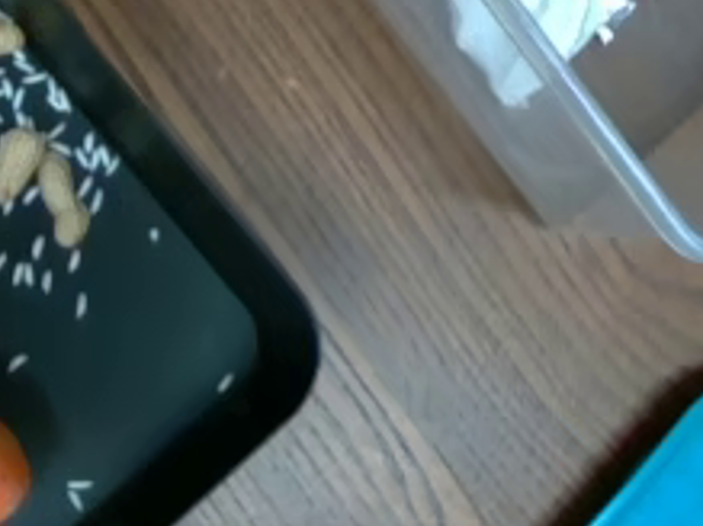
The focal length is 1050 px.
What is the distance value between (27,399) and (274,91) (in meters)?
0.119

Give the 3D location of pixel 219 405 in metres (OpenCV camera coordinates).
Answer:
(-0.040, 0.043, 0.332)

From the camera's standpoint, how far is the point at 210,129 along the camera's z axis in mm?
332

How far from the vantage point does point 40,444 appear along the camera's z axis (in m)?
0.317

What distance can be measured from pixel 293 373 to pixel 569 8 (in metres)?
0.150

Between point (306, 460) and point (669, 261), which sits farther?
point (669, 261)

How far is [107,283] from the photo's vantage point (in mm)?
322

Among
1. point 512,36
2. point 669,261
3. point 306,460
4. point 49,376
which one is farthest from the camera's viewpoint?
point 669,261

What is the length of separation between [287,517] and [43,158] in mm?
133

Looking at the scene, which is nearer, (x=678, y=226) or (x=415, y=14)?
(x=678, y=226)

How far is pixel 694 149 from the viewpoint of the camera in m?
0.350

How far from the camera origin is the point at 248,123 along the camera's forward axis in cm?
33.6

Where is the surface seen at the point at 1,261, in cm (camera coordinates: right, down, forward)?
(-10.0, -0.1, 31.4)

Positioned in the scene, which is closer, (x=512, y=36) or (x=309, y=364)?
(x=512, y=36)

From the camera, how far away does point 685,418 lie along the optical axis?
36.6cm

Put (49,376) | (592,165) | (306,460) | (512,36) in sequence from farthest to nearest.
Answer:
(306,460) → (49,376) → (592,165) → (512,36)

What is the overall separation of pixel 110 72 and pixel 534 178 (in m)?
0.138

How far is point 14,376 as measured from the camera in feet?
1.034

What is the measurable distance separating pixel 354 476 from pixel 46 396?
9.8cm

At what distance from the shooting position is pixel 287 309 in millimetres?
324

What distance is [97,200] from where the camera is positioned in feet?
1.053

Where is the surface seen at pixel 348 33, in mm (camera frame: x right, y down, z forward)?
(-1, -76, 345)

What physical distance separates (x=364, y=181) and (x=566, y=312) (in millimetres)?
86
